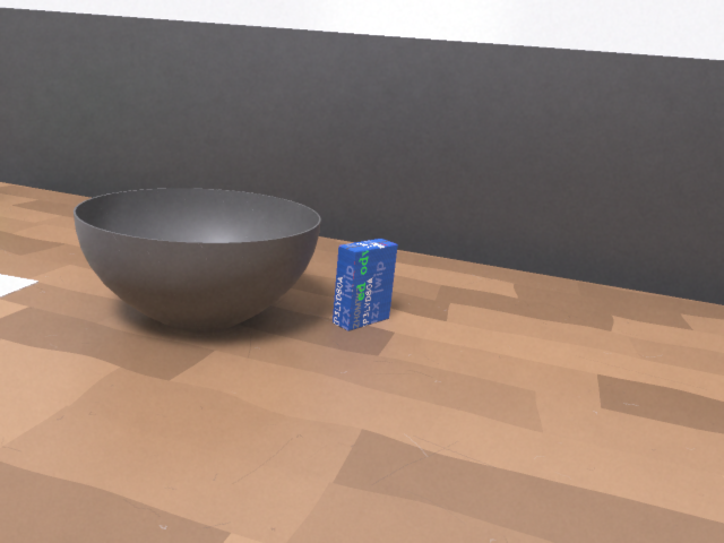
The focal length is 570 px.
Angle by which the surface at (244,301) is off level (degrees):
55
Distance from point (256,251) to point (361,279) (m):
0.10
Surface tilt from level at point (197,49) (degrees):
90
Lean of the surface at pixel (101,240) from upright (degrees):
3
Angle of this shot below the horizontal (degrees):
18
